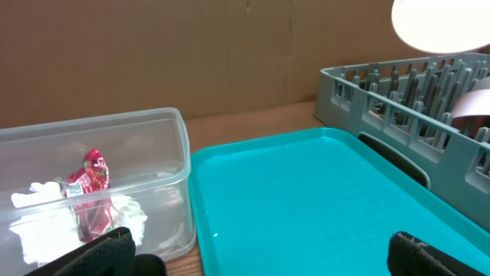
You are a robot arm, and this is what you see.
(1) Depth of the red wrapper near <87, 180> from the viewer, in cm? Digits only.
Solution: 33.1
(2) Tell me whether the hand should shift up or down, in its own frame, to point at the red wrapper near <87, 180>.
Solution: down
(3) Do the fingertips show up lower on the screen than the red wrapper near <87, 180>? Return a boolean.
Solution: True
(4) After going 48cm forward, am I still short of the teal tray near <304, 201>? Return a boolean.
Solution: False
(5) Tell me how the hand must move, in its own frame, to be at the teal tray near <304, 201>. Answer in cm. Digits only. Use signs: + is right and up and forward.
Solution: +5.7, -15.2, +22.1
